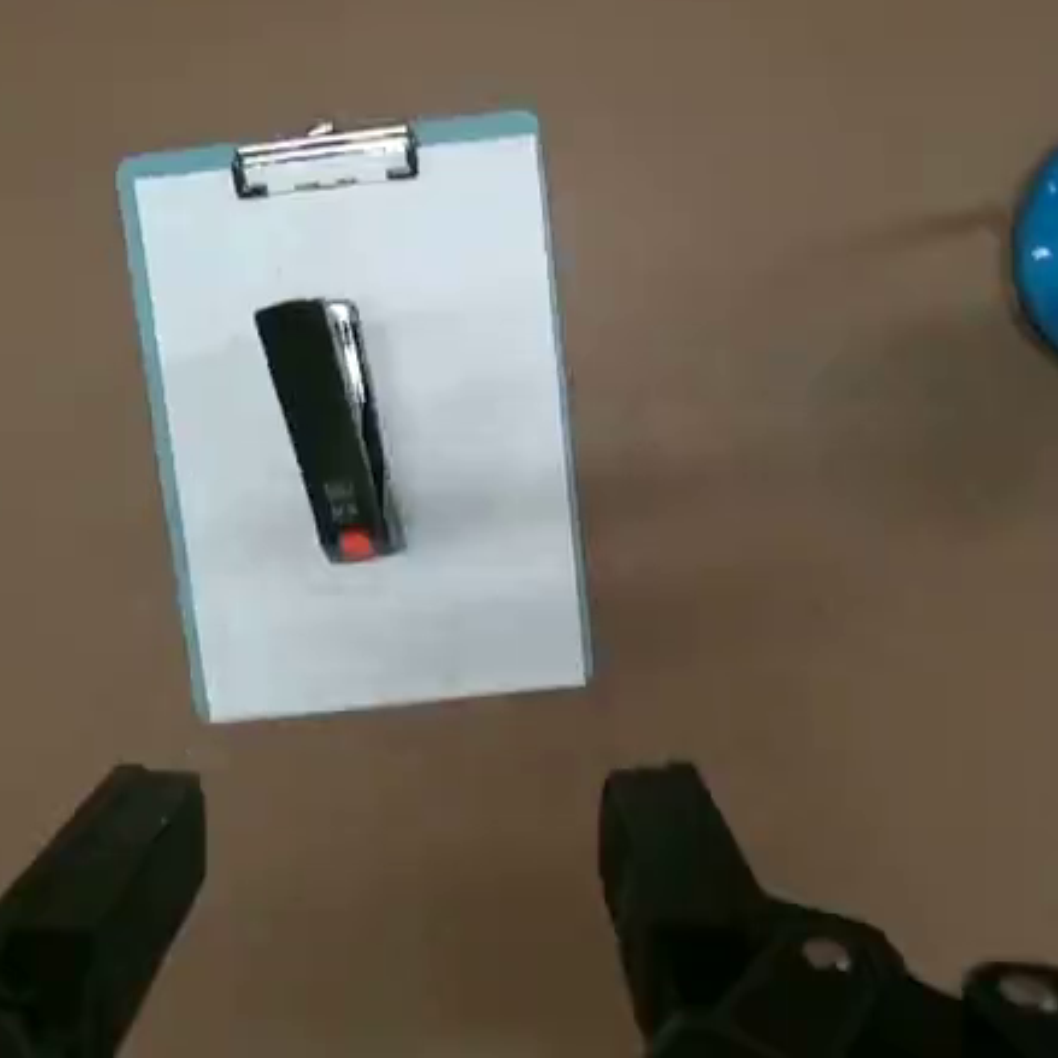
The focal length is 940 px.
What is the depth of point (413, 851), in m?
0.530
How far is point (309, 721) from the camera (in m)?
0.521
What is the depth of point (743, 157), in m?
0.480
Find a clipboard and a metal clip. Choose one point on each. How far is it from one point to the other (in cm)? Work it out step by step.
Clipboard: at (420, 225), depth ≈ 48.3 cm
Metal clip: at (324, 160), depth ≈ 47.8 cm
Offset in the image plane ≈ 5.9 cm
Depth offset = 48.3 − 47.8 = 0.5 cm
Total distance = √(offset in the image plane² + depth offset²) = √(5.9² + 0.5²) = 5.9 cm
